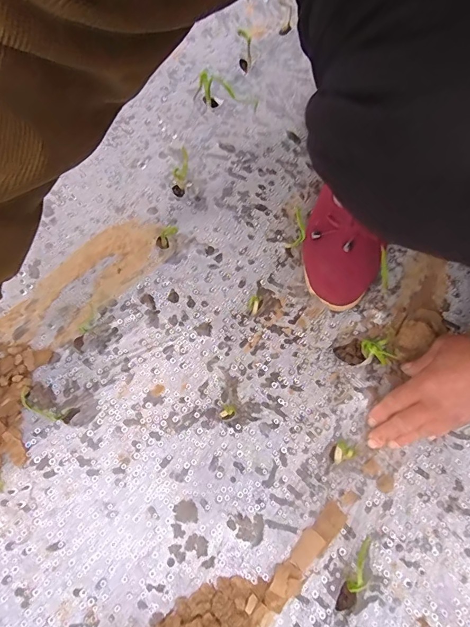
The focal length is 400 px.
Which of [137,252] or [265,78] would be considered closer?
[137,252]

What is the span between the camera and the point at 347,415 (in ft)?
1.33

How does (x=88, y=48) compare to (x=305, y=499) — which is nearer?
(x=88, y=48)

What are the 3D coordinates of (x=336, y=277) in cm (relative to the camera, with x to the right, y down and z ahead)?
(11.4, -4.0, 45.0)

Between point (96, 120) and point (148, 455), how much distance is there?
290mm

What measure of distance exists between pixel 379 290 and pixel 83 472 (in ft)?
1.18

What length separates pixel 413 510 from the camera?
384mm

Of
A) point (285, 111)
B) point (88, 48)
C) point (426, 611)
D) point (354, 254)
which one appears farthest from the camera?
point (285, 111)

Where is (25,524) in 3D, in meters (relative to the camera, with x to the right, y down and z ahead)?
(-0.184, 0.185, 0.352)

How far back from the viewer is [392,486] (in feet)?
1.30

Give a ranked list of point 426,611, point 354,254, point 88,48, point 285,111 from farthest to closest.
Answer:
1. point 285,111
2. point 354,254
3. point 426,611
4. point 88,48

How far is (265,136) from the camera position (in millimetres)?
496

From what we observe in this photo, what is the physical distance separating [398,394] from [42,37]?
1.270 ft

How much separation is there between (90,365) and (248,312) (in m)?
0.17

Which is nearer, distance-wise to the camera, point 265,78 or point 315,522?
point 315,522

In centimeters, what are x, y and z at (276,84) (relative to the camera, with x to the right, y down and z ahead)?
(5.4, -29.8, 52.3)

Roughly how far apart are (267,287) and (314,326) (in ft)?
0.23

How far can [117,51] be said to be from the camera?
0.26 meters

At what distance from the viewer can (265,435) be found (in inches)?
15.52

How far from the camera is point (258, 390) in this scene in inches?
16.29

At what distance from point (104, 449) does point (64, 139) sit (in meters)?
0.27

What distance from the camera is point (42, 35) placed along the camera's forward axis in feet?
0.74

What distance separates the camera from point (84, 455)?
1.232 feet
